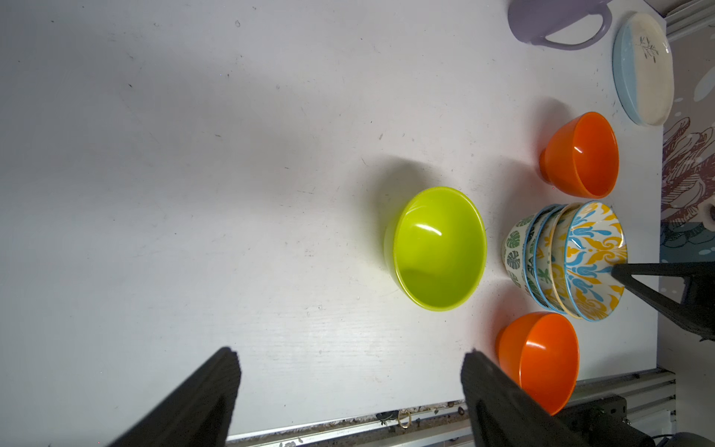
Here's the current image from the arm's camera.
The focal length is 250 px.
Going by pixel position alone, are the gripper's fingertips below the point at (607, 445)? No.
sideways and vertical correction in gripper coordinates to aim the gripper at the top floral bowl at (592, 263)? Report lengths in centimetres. 29.0 cm to the right and 9.4 cm down.
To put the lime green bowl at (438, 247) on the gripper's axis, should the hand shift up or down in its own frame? Down.
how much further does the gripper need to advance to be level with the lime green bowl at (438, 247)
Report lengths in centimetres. 17.7 cm.
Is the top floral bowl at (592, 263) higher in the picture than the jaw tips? Yes.
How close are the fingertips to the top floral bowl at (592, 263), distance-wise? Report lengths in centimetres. 35.7 cm.
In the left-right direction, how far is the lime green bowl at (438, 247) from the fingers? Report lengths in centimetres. 9.7 cm to the right.
